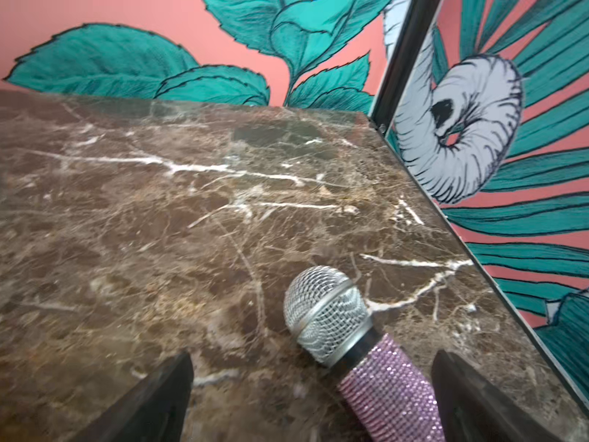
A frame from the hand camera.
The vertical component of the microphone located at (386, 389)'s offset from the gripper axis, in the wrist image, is 38 mm down.
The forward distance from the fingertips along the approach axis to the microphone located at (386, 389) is 17 mm.
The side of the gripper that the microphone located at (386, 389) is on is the right.
